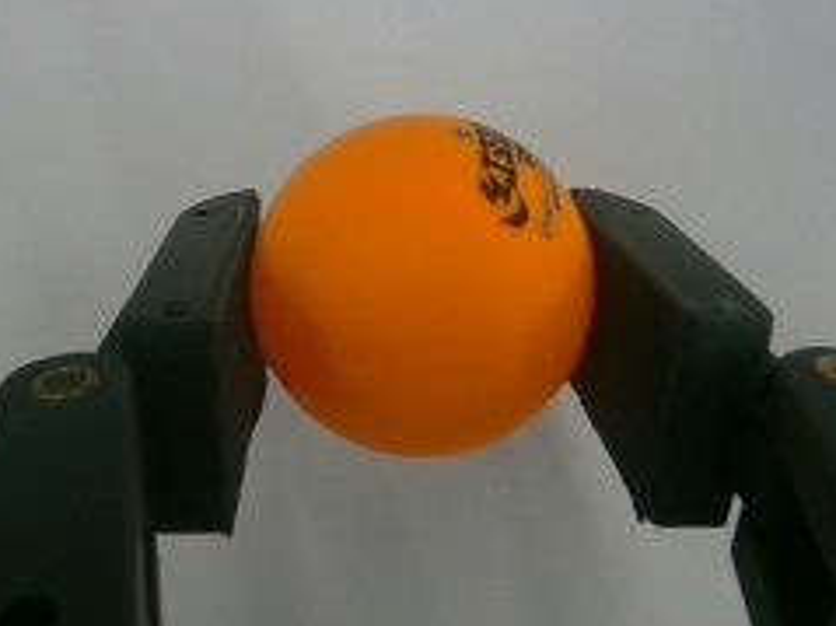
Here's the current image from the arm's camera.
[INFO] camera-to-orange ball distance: 8.4 cm
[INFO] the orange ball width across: 4.1 cm
